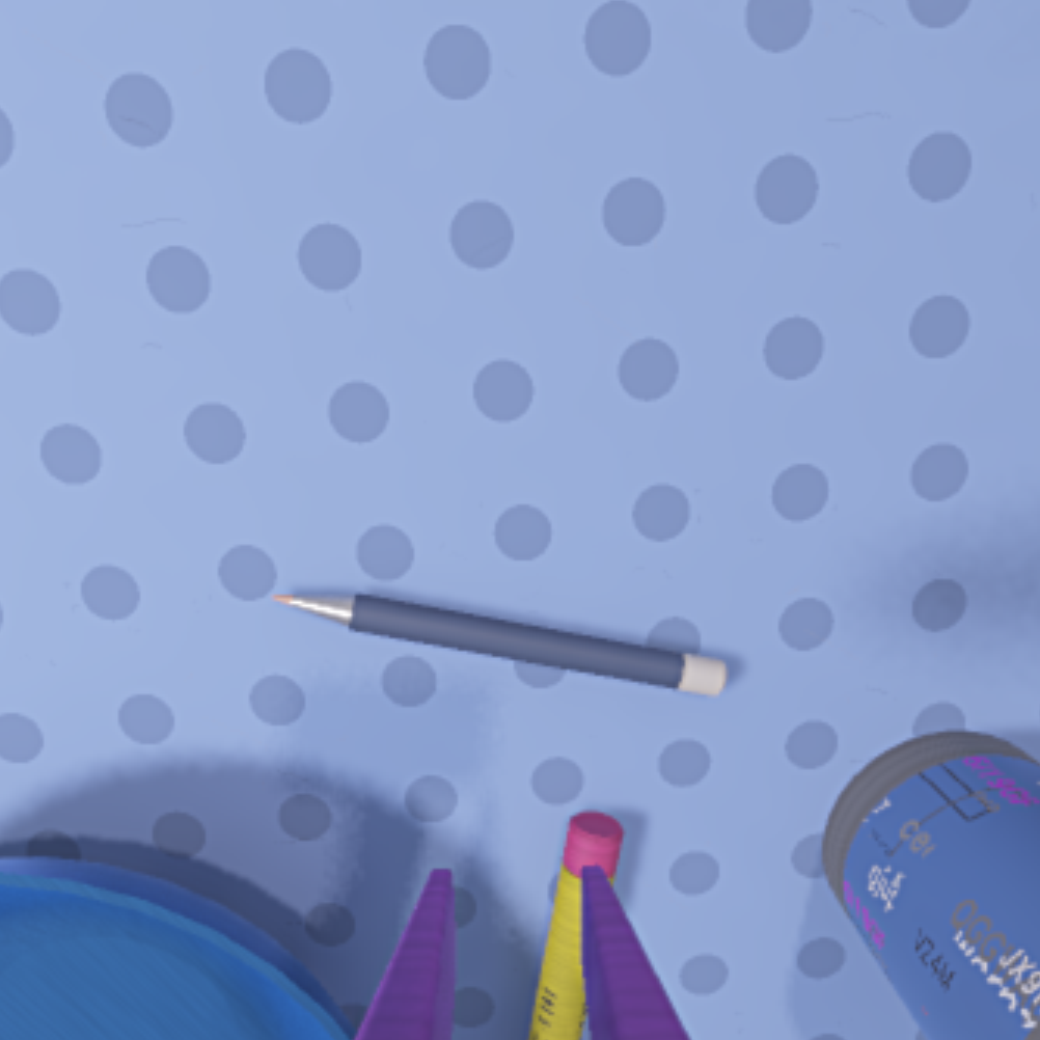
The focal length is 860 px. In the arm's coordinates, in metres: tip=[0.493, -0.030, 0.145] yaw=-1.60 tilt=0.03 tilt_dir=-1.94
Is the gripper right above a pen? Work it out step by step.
Pen: pixel (515, 639)
Spot straight below the gripper: (498, 635)
Error right in the image ≈ 0.004 m
Error up in the image ≈ -0.001 m
Image right, in the arm's axes = (cos(yaw), sin(yaw)) = (cos(-1.60), sin(-1.60)) = (-0.029, -1.000)
Image up, in the arm's axes = (-sin(yaw), cos(yaw)) = (1.000, -0.029)
Move = error right × image right + error up × image up = 0.004 × (-0.029, -1.000) + (-0.001) × (1.000, -0.029) = (-0.001, -0.004) m
Goal = tip + move = (0.493, -0.030) + (-0.001, -0.004) = (0.492, -0.034) m
Distance to move = √((-0.001)² + (-0.004)²) = 0.004 m
Lined up (within 0.02 m)? 0.004 < 0.02, so yes
